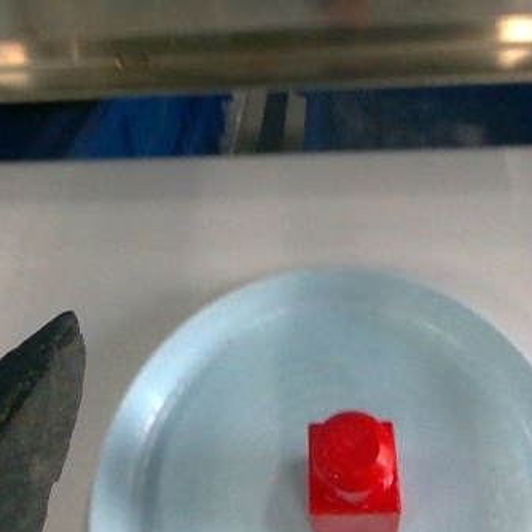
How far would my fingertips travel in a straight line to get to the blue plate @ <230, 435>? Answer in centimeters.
approximately 17.8 cm
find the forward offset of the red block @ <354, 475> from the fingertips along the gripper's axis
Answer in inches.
approximately 2.0 in
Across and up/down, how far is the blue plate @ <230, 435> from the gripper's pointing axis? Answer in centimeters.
left: 3.4 cm and down: 14.5 cm
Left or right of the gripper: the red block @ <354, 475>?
right
